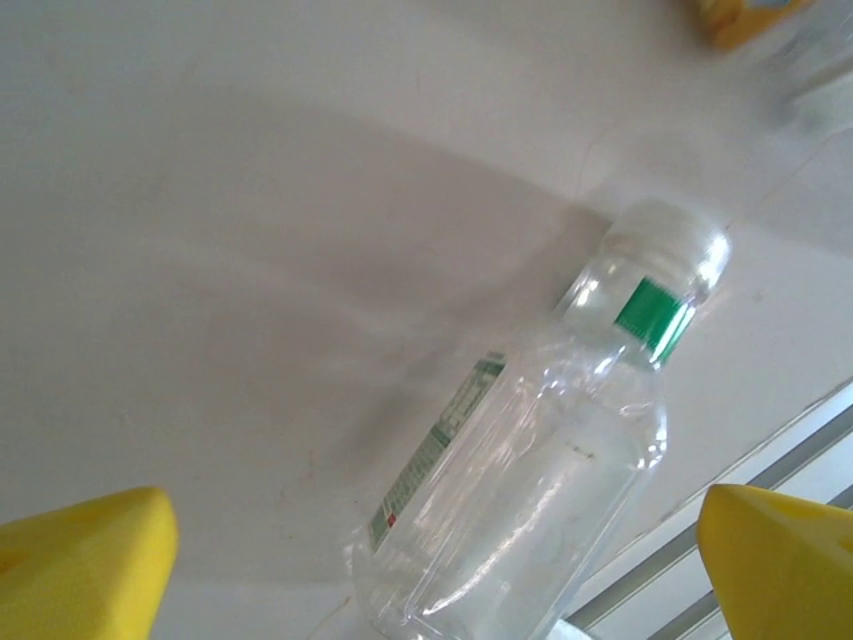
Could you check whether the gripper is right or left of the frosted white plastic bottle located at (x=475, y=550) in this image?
left
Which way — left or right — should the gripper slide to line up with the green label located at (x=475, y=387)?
right
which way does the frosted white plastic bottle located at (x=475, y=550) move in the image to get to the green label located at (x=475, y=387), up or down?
up
